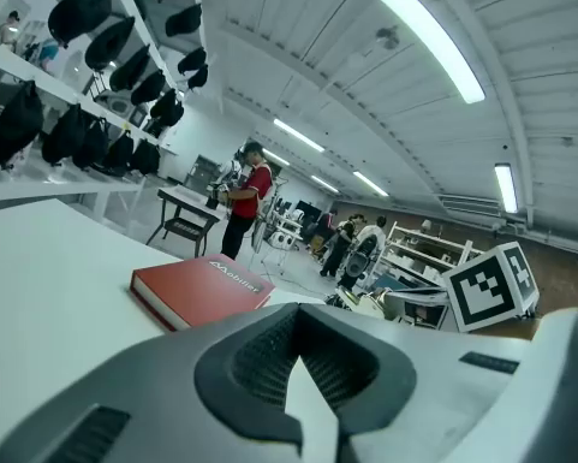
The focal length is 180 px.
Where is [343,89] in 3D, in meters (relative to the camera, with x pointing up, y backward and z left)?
(2.021, -2.078, -0.764)

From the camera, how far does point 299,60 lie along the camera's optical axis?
1842 mm

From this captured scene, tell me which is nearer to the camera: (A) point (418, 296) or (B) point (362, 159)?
(A) point (418, 296)

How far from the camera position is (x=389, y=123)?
7.466ft

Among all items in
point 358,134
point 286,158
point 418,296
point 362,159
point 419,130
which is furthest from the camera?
point 286,158

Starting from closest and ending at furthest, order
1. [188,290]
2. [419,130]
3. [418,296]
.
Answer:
[418,296], [188,290], [419,130]

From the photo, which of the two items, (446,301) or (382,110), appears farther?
(382,110)

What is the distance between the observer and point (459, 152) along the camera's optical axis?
6.275 feet

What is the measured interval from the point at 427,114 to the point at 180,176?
5125 mm

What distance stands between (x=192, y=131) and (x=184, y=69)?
11.415 feet

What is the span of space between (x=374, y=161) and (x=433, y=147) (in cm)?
158.2

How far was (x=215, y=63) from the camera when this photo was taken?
231.0 centimetres

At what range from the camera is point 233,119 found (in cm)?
391.8

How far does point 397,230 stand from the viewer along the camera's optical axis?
4.35 meters

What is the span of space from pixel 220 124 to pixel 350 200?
13.451 ft

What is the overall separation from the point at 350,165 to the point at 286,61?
127.16 inches

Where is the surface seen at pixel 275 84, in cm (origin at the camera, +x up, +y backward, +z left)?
(259.2, -262.9, 26.1)

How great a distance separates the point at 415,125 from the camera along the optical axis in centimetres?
202.1

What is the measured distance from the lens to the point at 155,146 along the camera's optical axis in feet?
4.02

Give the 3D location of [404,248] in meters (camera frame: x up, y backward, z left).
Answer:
(-0.441, -3.840, -2.713)

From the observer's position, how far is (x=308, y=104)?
2810 millimetres

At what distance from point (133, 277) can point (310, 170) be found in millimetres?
5071
